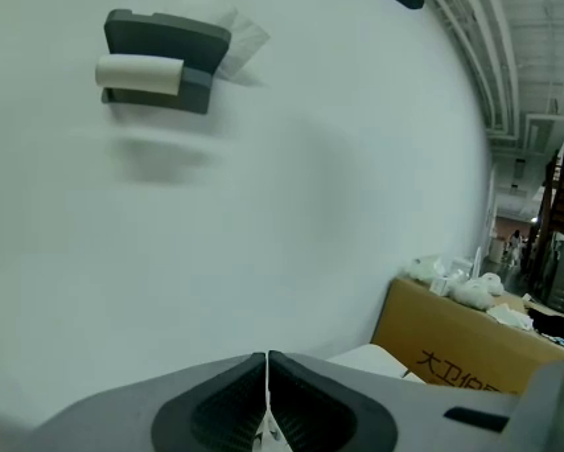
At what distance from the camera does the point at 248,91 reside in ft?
1.10

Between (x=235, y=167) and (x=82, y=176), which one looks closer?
(x=82, y=176)

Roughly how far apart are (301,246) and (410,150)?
22.85 inches

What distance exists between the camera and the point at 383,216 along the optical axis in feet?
2.03

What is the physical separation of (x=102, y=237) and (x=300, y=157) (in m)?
0.39

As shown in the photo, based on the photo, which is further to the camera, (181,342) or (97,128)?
(181,342)

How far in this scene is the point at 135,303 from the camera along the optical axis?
272mm

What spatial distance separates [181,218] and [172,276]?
10.3 centimetres

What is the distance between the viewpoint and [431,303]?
0.58m

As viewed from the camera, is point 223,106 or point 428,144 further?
point 428,144

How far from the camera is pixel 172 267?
0.30m

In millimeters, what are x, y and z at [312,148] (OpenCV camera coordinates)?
(66, -167, 428)

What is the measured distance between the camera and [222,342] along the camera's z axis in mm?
375

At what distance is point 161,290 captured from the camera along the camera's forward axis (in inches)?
11.67

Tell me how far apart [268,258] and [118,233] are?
0.28 m

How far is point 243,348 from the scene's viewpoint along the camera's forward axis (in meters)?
0.41

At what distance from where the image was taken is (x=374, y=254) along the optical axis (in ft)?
2.04

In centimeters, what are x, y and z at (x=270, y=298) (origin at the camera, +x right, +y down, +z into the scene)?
(-2.5, 15.9, 42.3)

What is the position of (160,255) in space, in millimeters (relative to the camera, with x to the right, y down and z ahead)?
(-199, 45, 291)

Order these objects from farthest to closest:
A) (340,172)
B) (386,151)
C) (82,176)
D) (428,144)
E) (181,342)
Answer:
1. (428,144)
2. (386,151)
3. (340,172)
4. (181,342)
5. (82,176)

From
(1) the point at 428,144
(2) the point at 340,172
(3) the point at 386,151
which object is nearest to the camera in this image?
(2) the point at 340,172

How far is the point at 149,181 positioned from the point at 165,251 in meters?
0.12

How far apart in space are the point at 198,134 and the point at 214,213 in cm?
13.5
